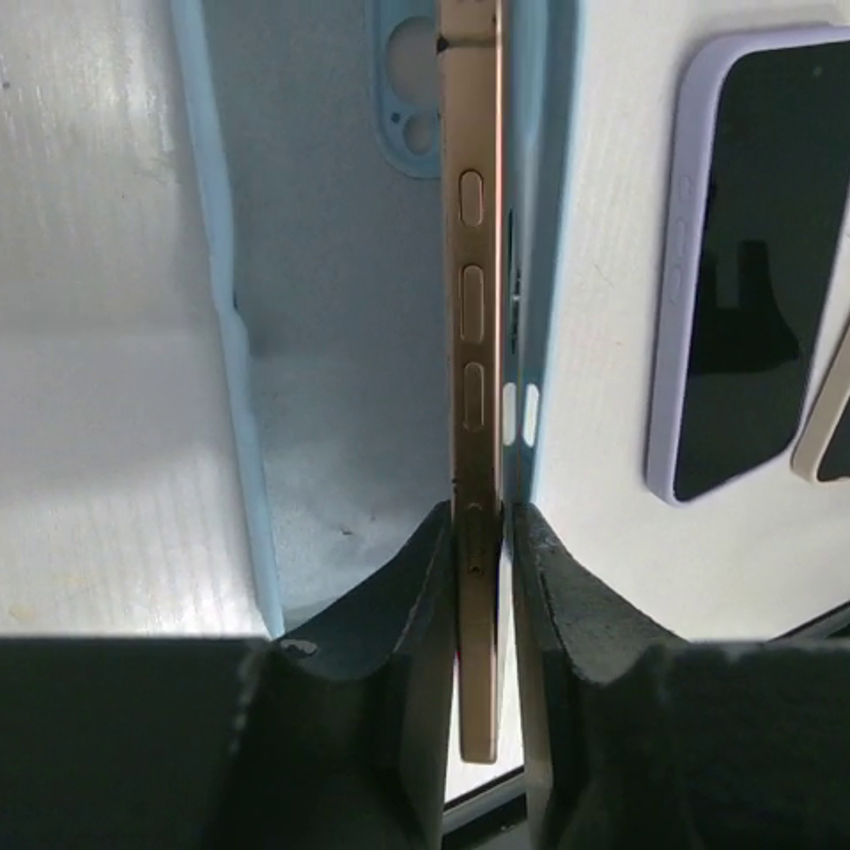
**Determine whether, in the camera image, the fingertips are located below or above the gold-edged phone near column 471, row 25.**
The fingertips appear below the gold-edged phone near column 471, row 25 in the camera image.

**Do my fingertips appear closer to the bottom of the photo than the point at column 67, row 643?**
No.

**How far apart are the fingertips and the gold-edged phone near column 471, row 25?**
I estimate 9 centimetres.

